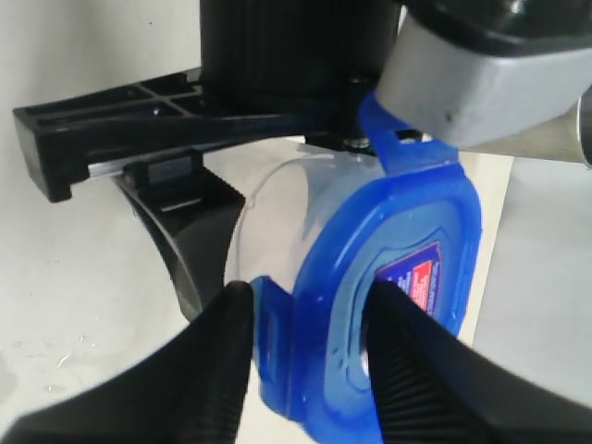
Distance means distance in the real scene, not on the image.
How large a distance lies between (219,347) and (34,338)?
0.170 metres

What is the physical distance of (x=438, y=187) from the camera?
4.90 inches

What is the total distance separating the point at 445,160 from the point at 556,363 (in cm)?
47.1

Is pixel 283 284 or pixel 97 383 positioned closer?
pixel 283 284

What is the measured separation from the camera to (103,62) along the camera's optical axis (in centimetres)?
20.7

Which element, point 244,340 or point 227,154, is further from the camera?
point 227,154

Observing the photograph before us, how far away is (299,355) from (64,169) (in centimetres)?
7.0

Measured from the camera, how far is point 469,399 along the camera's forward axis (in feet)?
0.206

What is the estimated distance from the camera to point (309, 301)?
0.106m

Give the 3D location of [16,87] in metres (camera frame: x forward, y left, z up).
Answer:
(0.190, 0.115, 0.048)

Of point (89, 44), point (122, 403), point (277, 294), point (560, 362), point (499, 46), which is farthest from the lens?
point (560, 362)

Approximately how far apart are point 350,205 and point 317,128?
0.028 m

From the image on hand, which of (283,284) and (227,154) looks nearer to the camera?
(283,284)

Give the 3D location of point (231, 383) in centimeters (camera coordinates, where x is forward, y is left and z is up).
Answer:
(6.7, 0.9, -2.6)

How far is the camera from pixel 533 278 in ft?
1.599

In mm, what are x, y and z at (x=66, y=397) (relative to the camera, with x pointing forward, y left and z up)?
(221, 110, -93)

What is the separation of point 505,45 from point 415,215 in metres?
0.051

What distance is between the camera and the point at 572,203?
19.38 inches

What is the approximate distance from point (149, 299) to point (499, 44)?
0.207 meters

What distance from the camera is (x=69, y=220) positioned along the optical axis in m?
0.210

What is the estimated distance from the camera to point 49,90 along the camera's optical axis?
19.7cm

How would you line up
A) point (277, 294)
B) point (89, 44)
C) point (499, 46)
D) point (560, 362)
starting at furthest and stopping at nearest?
point (560, 362), point (89, 44), point (277, 294), point (499, 46)

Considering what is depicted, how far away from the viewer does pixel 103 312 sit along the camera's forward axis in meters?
0.225
